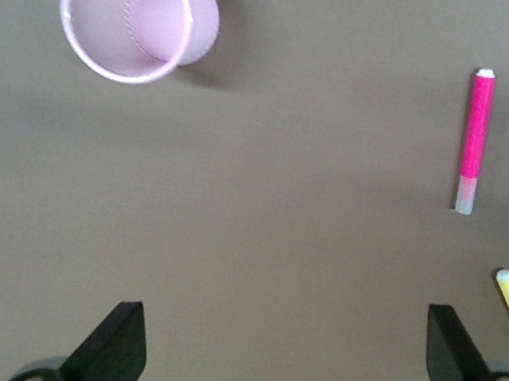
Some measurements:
(1) Please report the distance between the fingertips and the pink cup at pixel x=139, y=12.
Solution: 33.7 cm
